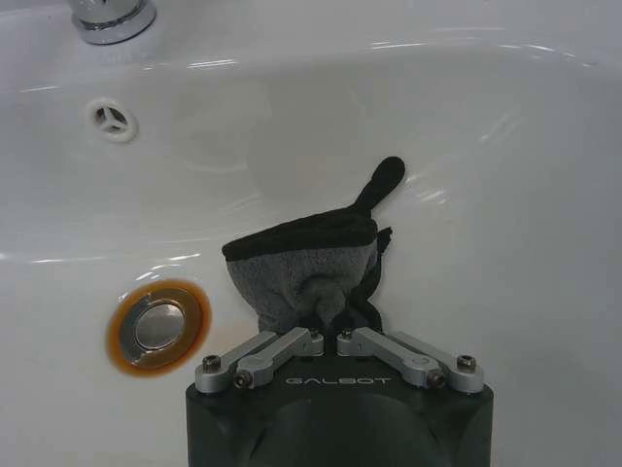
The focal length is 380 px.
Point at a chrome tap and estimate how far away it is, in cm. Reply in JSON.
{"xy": [111, 17], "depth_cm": 22.3}
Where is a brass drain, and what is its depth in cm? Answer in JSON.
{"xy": [158, 326], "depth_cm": 25.2}
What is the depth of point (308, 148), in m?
0.235
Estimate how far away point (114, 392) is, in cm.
23.6
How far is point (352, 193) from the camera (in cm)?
25.1
